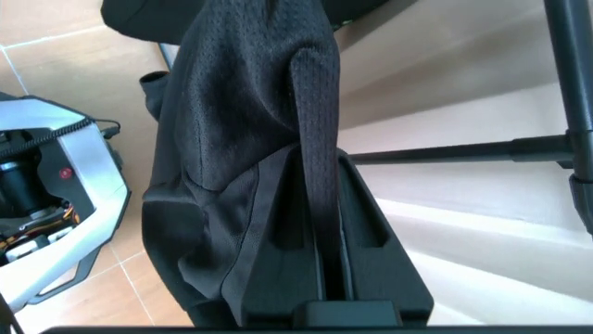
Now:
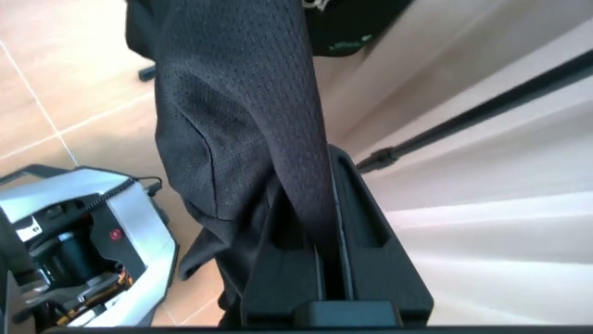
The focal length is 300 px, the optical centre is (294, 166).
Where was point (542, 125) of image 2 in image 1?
hidden
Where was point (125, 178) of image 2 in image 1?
[81, 117]
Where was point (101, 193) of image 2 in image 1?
[52, 129]
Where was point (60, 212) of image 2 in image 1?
[4, 140]
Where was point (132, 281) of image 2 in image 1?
[78, 219]
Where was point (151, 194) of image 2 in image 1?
[107, 137]
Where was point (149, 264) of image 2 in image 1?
[98, 207]
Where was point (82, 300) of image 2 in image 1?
[22, 228]
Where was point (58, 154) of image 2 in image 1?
[1, 72]
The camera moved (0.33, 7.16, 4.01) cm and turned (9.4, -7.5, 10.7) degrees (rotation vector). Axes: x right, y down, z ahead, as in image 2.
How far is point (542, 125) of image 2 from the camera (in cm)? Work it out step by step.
Same point in image 1: hidden, so can't triangulate
Estimated depth ≈ 52.9 cm
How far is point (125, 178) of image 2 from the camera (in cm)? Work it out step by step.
Same point in image 1: (81, 117)
Lens distortion: small
Without the rotation = (81, 117) rotated by (-9.4, 7.5, -10.7) degrees = (135, 202)
Disparity in y = 202 − 178 = 24 px
Pixels from centre = 202 − 166 = 36 px
Depth = (focal length × move down − pixels from centre × move ahead) / disparity = (300 × 7.16 − 36 × 4.01) / 24 = (2148 − 144.36) / 24 = 2003.64 / 24 = 83.5 cm
